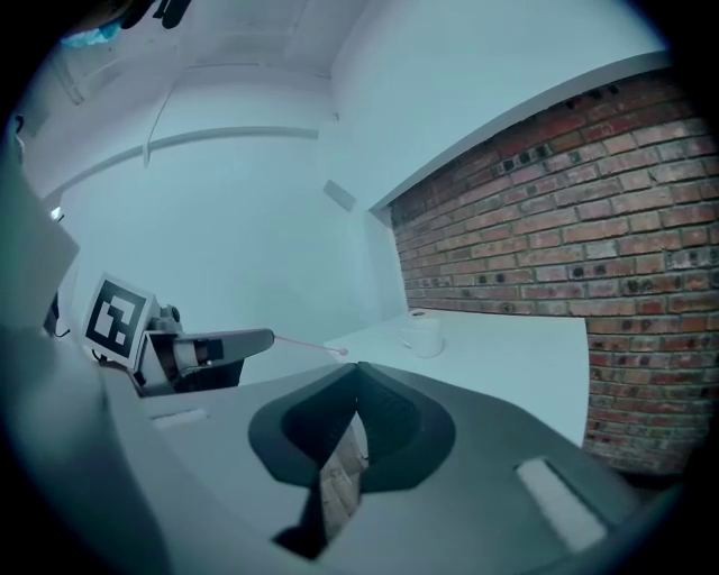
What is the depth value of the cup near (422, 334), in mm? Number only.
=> 441
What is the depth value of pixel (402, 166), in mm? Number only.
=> 717
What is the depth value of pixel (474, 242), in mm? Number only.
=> 647
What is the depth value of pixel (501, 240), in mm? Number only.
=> 544
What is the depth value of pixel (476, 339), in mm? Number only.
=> 467
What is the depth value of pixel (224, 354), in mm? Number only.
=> 128
